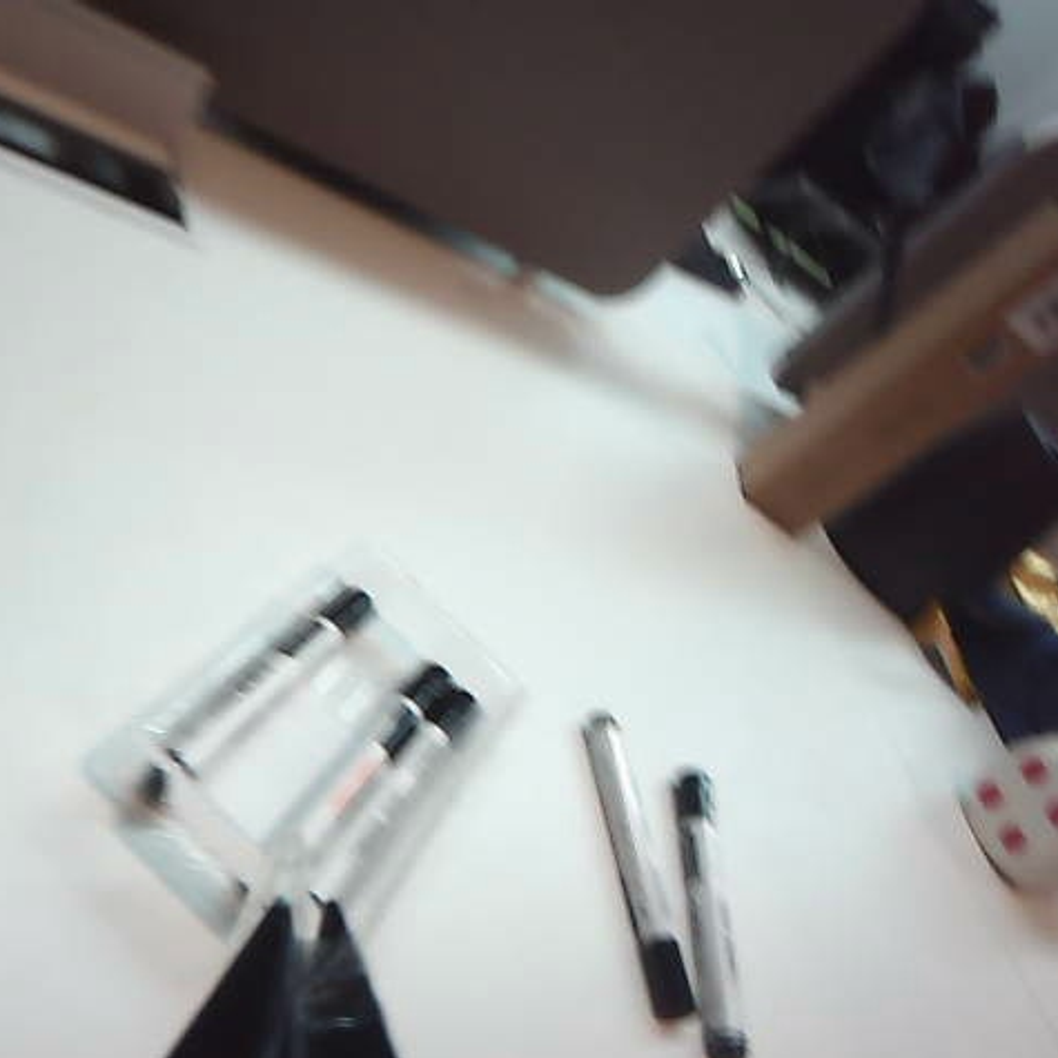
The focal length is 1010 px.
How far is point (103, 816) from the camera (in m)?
0.32
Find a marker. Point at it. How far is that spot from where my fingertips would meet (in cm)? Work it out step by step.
Where the fingertips would meet: pixel (300, 942), depth: about 9.5 cm
Marker: pixel (671, 996), depth: about 40.9 cm
Forward = object depth - fingertip depth = 40.9 - 9.5 = 31.4 cm
Right of the fingertips: about 11.9 cm
Down from the fingertips: about 14.7 cm
Total distance = sqrt(forward^2 + right^2 + down^2) = sqrt(31.4^2 + 11.9^2 + 14.7^2) = 36.7 cm
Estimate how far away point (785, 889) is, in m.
0.52
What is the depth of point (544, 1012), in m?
0.38
